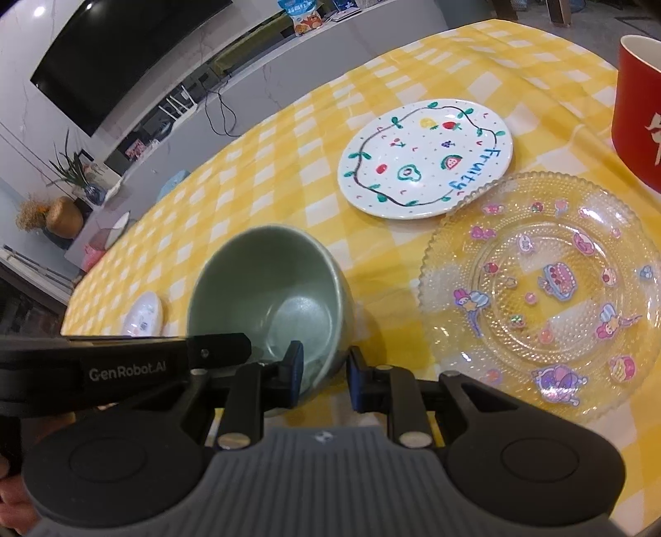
Quick check: how far is pixel column 214, row 233 from pixel column 110, row 199? Measure in cm.
Answer:
approx. 187.3 cm
Camera-wise, pixel column 183, row 331 or pixel column 115, row 52, which is closer?
Answer:
pixel column 183, row 331
Can you tell how far pixel column 70, row 263 is from the camera? Measure in cm.
Answer:
approx. 198.7 cm
please estimate depth for pixel column 301, row 416
Measure in cm.
Answer:
approx. 17.5 cm
